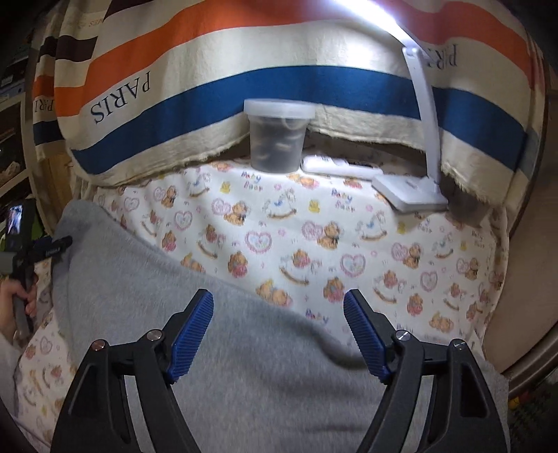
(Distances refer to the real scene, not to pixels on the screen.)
How long would a straight line from point x=365, y=327 to point x=213, y=263 be? Reply in plain English.
Straight line: 264 millimetres.

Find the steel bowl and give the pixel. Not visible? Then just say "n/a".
n/a

Which is the more distant of point x=209, y=356 and the teddy-print sheet at x=348, y=244? Reply in plain English. Not visible? Then just say "n/a".
The teddy-print sheet at x=348, y=244 is the farther one.

